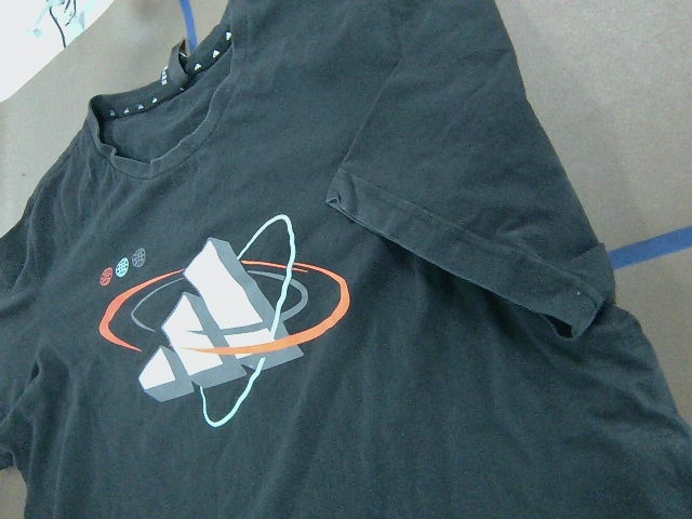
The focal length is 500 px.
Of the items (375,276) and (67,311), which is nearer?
(375,276)

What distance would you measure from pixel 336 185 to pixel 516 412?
0.18 metres

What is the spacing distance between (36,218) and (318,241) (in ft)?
1.17

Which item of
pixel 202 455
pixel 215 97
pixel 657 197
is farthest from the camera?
pixel 215 97

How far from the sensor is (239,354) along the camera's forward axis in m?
0.37

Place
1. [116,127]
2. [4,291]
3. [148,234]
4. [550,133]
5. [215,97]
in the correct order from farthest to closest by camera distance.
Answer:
[4,291], [116,127], [148,234], [215,97], [550,133]

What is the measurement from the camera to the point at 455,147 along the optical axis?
0.29 metres

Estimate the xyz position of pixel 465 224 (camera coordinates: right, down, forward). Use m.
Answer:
(0.064, -0.018, 0.272)

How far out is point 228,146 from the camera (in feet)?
1.31

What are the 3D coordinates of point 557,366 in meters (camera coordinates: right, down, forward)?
(0.107, 0.055, 0.255)

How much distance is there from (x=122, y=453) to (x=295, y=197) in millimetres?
262

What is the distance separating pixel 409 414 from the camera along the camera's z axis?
29.4cm

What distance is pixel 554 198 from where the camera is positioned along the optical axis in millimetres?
253

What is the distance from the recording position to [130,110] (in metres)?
0.47

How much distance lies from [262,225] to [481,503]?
231 millimetres

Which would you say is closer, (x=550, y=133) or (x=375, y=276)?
(x=550, y=133)

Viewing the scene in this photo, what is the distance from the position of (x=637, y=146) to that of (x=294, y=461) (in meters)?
0.27

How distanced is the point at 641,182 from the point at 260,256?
0.25 meters

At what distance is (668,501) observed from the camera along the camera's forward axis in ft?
0.73

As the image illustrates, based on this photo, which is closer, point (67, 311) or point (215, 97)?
point (215, 97)

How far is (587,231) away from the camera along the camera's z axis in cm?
24.7

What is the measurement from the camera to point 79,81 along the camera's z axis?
530 millimetres

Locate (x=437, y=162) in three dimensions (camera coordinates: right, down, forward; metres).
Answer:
(0.053, -0.056, 0.294)
